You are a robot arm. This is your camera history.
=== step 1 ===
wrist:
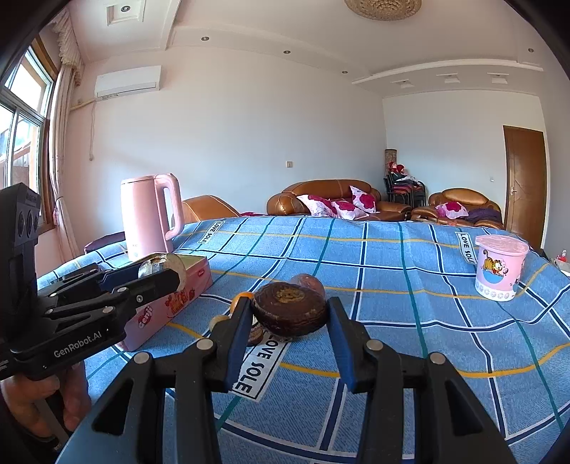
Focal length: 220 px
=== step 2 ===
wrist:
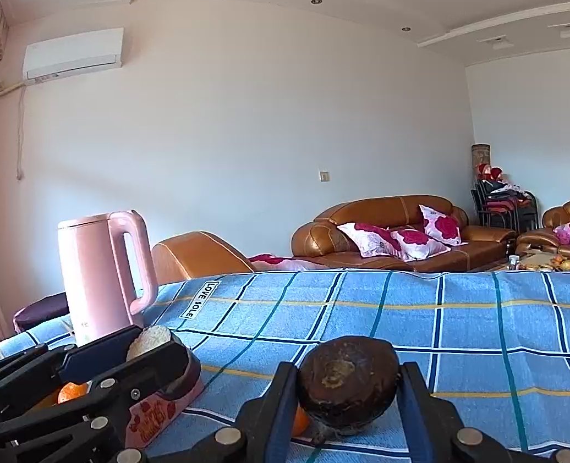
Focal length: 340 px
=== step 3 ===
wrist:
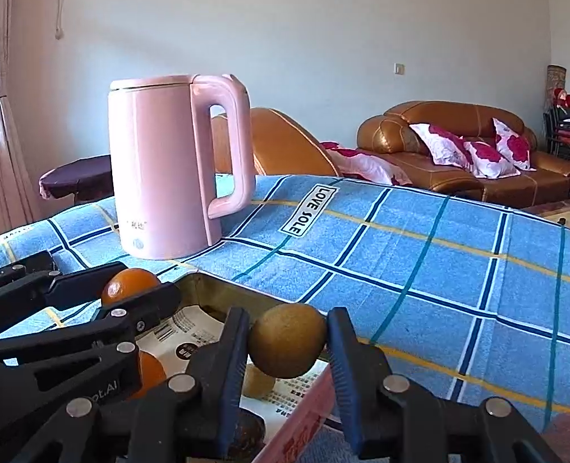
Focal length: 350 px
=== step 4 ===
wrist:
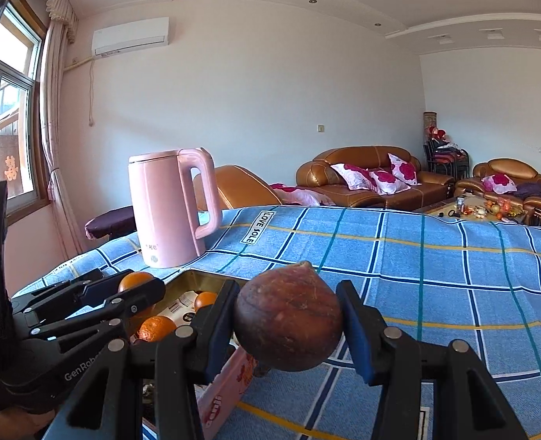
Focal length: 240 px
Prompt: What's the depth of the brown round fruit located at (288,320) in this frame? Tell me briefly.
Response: 8.6 centimeters or so.

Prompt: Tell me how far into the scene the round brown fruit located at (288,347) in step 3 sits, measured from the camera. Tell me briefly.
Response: 10.6 centimeters, roughly.

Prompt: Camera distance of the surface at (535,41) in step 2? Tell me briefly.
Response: The camera is 276.4 centimeters from the surface at (535,41) in step 2.

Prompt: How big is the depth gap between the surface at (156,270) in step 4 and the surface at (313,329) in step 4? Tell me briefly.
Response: Estimated 32.8 centimeters.

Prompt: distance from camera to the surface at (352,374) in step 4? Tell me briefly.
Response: Depth: 17.8 centimeters.

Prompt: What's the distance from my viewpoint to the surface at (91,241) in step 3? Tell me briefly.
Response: It's 41.9 centimeters away.

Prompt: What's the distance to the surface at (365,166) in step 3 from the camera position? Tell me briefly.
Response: Roughly 145.9 centimeters from the viewpoint.

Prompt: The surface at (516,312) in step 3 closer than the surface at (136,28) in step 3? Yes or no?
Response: Yes

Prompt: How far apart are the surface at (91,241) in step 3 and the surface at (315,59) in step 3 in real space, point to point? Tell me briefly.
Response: It's about 225.9 centimeters.

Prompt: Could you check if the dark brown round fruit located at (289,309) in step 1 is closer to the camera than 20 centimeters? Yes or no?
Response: Yes

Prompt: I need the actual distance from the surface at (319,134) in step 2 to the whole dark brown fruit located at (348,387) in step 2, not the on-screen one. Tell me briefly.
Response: Straight line: 303.7 centimeters.

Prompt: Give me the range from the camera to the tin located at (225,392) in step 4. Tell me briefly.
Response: 15.0 centimeters or so.

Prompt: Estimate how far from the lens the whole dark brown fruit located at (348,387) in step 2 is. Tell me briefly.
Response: I'd estimate 9.4 centimeters.

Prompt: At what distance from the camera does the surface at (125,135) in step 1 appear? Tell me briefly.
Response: Looks like 165.7 centimeters.

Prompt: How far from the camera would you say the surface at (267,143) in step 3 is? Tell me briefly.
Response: Estimated at 118.6 centimeters.

